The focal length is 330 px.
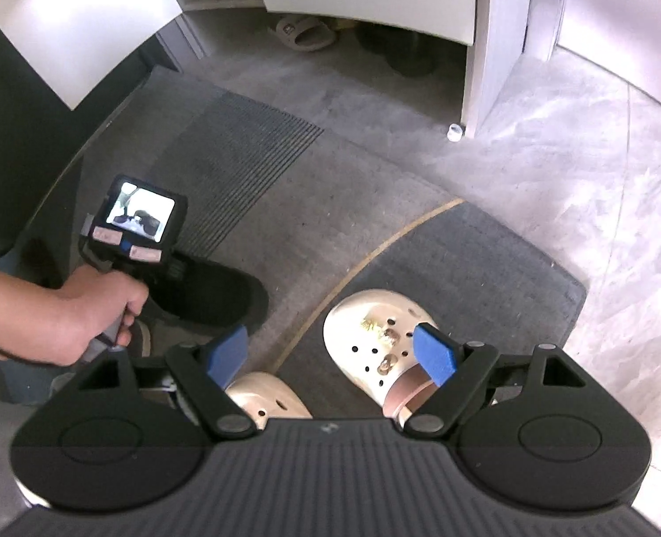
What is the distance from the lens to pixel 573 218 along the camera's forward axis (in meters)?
0.375

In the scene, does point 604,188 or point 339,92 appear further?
point 339,92

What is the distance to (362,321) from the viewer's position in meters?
0.319

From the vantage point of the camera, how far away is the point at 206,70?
707mm

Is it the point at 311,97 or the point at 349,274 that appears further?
the point at 311,97

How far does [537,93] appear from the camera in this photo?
46.0 cm

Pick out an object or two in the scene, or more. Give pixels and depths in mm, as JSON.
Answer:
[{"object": "dark mat", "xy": [479, 264], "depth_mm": 385}, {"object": "white cabinet", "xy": [369, 3], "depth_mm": 316}]

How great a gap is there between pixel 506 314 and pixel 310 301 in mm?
240

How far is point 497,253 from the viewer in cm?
38.4

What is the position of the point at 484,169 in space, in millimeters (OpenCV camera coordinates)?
(225, -143, 429)

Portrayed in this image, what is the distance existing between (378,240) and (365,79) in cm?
34.7

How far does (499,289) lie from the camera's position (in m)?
0.368

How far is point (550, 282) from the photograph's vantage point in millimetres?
354

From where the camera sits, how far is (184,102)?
65.9cm

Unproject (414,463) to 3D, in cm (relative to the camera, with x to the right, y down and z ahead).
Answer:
(1.4, 3.2, 4.6)

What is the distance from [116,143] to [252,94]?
1.331ft

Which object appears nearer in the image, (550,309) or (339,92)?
(550,309)

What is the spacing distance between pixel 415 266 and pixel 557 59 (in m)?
0.611
